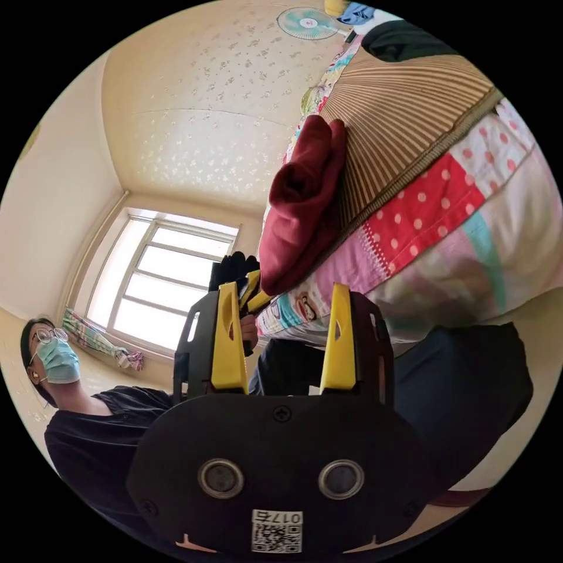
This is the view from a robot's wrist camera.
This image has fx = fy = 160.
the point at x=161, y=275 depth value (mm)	2130
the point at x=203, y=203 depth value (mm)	2283
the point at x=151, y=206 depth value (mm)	2070
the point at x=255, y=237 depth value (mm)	2350
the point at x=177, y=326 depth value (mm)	2008
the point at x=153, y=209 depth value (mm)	2080
